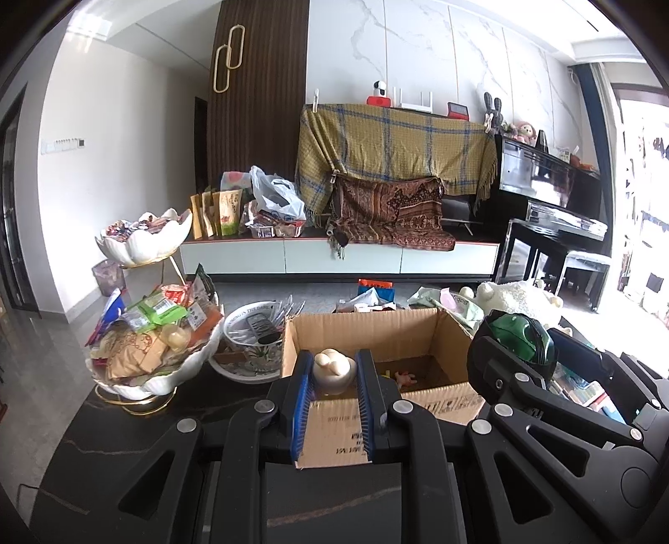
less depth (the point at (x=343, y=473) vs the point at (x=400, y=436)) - the point at (x=400, y=436)
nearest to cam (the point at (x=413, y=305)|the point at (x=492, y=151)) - the point at (x=413, y=305)
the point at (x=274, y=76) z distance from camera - 4.0 feet
